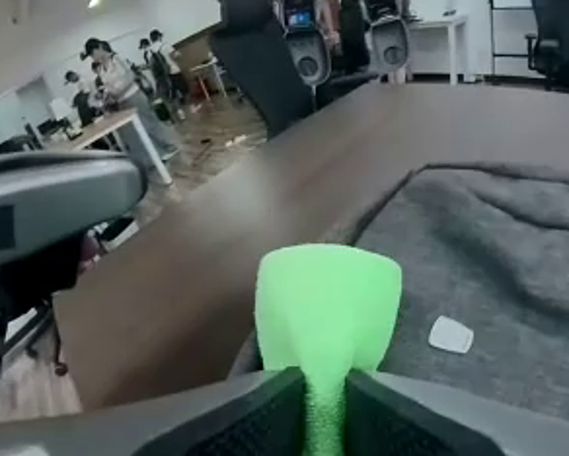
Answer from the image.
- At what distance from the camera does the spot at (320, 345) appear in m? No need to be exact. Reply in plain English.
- Looking through the camera, the spot at (320, 345) is about 0.1 meters away.
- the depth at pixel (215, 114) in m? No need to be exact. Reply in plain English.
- In camera coordinates, pixel (215, 114) has a depth of 4.6 meters.
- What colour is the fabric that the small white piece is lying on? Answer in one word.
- Grey
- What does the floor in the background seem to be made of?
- wood or wood-look planks
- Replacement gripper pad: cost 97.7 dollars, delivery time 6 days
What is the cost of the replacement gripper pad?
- 97.7 dollars
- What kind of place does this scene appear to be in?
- an indoor workspace or office
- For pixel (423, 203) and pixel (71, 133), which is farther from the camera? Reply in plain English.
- Between pixel (423, 203) and pixel (71, 133), the more distant from the lens is pixel (71, 133).
